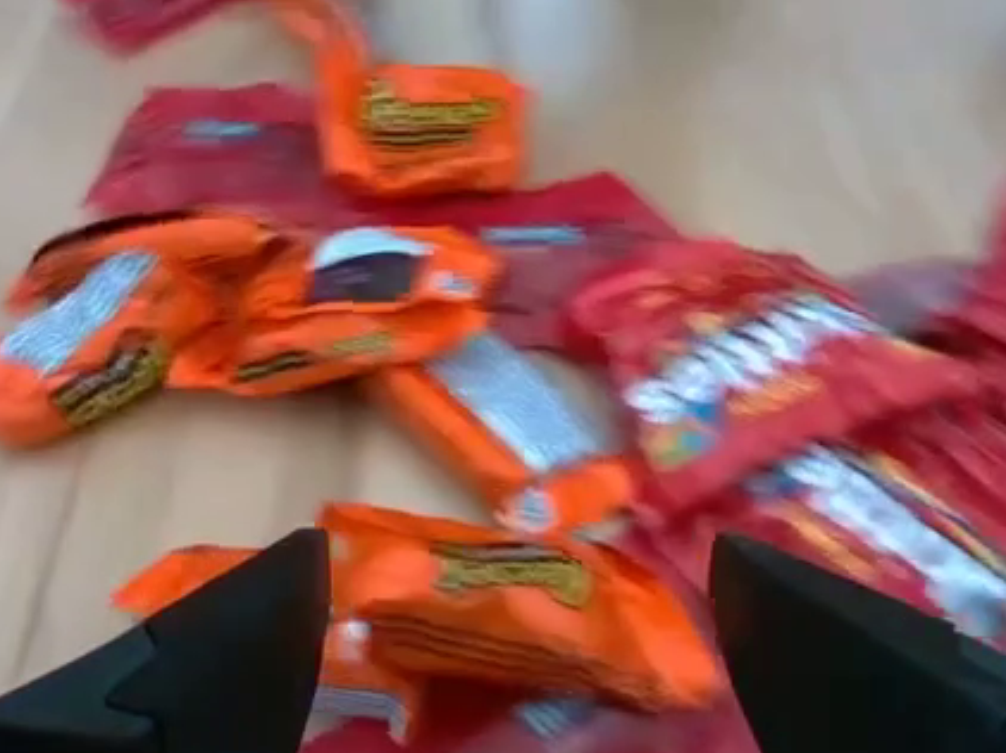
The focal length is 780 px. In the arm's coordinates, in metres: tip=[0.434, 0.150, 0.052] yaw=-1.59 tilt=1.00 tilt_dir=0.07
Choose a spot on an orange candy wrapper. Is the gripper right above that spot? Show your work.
Orange candy wrapper: pixel (539, 615)
Spot straight below the gripper: (537, 635)
Gap right in the picture ≈ 0.001 m
Gap up in the picture ≈ 0.004 m
Picture right, in the arm's axes = (cos(yaw), sin(yaw)) = (cos(-1.59), sin(-1.59)) = (-0.019, -1.000)
Picture up, in the arm's axes = (-sin(yaw), cos(yaw)) = (1.000, -0.019)
Move = gap right × picture right + gap up × picture up = 0.001 × (-0.019, -1.000) + 0.004 × (1.000, -0.019) = (0.004, -0.001) m
Target = tip + move = (0.434, 0.150) + (0.004, -0.001) = (0.438, 0.149) m
Distance to move = √(0.004² + (-0.001)²) = 0.004 m
Lined up (within 0.02 m)? 0.004 < 0.02, so yes
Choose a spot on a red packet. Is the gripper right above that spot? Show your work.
Red packet: pixel (759, 370)
Spot straight below the gripper: (537, 635)
Gap right in the picture ≈ 0.050 m
Gap up in the picture ≈ 0.055 m
Picture right, in the arm's axes = (cos(yaw), sin(yaw)) = (cos(-1.59), sin(-1.59)) = (-0.019, -1.000)
Picture up, in the arm's axes = (-sin(yaw), cos(yaw)) = (1.000, -0.019)
Move = gap right × picture right + gap up × picture up = 0.050 × (-0.019, -1.000) + 0.055 × (1.000, -0.019) = (0.054, -0.051) m
Target = tip + move = (0.434, 0.150) + (0.054, -0.051) = (0.488, 0.099) m
Distance to move = √(0.054² + (-0.051)²) = 0.074 m
Lined up (within 0.02 m)? 0.074 ≥ 0.02, so no
